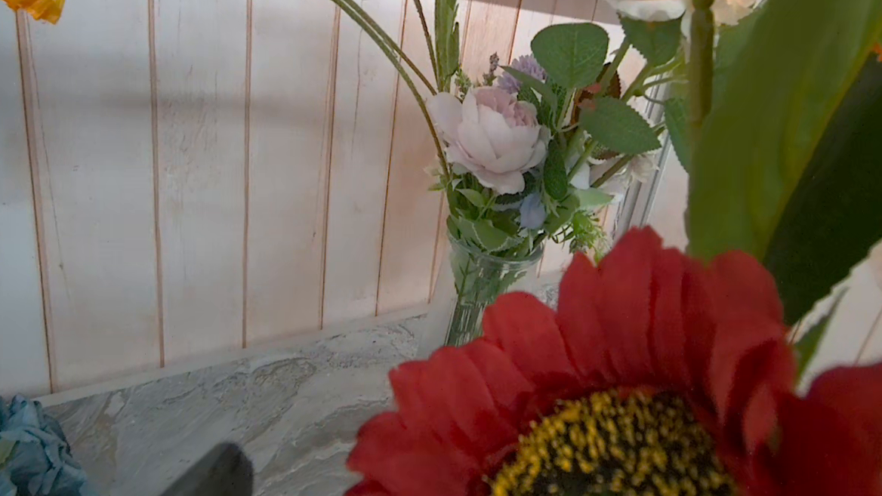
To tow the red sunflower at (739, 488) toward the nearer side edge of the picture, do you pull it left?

no

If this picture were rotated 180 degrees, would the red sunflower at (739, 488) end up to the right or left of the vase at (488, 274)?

left

